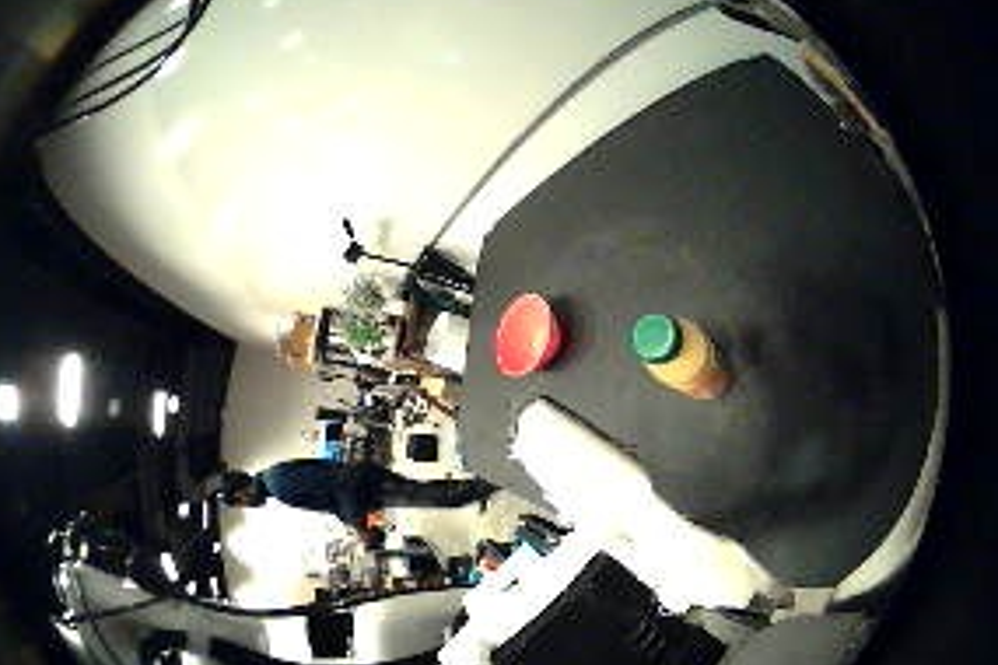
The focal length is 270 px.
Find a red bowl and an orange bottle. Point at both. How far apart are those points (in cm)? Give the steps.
Red bowl: pixel (530, 334), depth ≈ 64.5 cm
Orange bottle: pixel (681, 358), depth ≈ 19.3 cm
Gap in the image plane ≈ 7.4 cm
Depth gap = 64.5 − 19.3 = 45.2 cm
Distance = √(gap in the image plane² + depth gap²) = √(7.4² + 45.2²) = 45.8 cm
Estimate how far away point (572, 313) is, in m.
0.55
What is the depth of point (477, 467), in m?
0.74
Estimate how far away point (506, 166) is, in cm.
74.1
